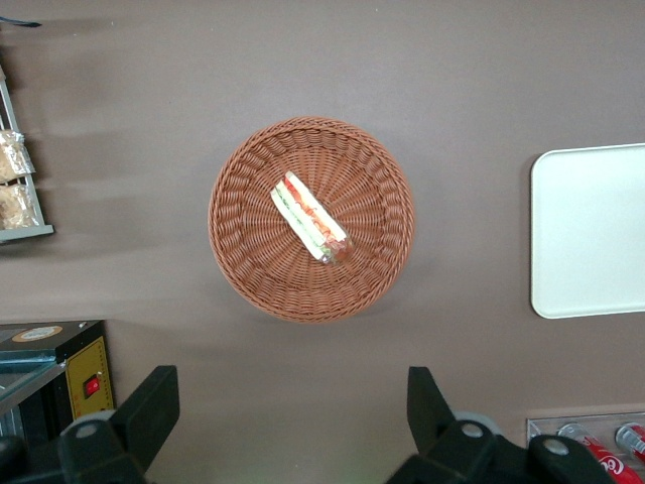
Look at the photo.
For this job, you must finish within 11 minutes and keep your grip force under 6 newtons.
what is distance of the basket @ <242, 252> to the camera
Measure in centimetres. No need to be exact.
60 cm.
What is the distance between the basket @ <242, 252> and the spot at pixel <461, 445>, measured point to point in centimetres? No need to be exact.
53 cm.
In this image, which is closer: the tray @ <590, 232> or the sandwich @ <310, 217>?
The sandwich.
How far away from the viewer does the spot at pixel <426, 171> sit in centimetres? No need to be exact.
60 cm.
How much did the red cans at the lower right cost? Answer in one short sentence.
I can't tell from the photo what the cans cost.
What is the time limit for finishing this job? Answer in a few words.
11 minutes
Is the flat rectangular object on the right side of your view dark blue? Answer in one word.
No
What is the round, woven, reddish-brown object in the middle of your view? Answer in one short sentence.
It is a wicker basket.
